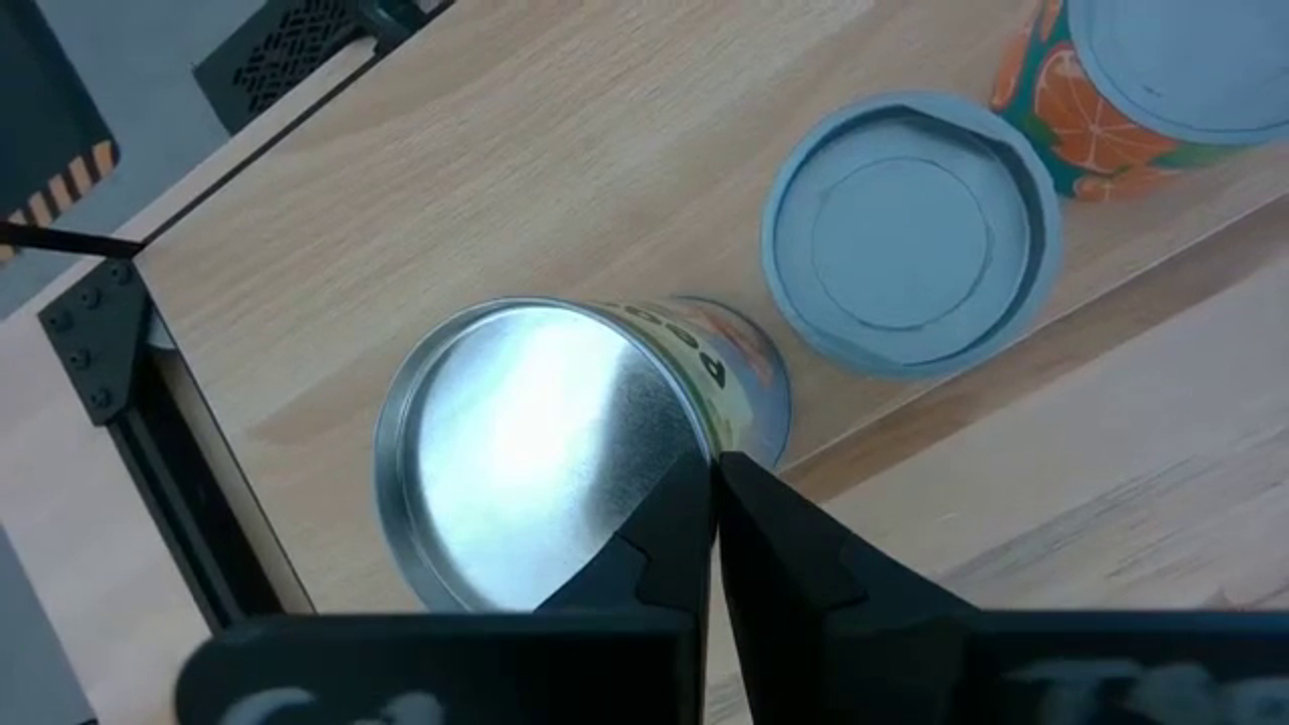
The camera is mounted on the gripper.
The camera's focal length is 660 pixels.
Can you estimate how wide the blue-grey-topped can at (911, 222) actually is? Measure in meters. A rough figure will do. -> 0.07 m
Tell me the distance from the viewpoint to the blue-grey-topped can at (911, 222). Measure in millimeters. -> 152 mm
